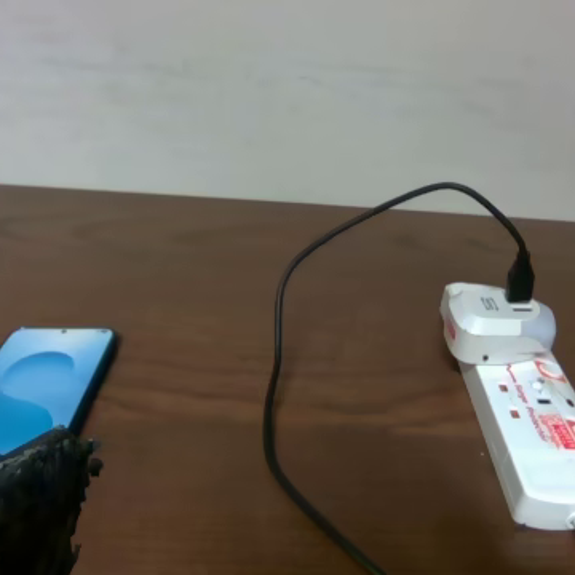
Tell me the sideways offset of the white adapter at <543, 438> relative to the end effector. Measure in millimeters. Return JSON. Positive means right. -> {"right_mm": 120}
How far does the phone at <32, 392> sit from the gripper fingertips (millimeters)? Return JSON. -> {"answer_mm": 289}
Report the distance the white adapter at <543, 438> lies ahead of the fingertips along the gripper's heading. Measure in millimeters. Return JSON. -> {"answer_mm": 159}
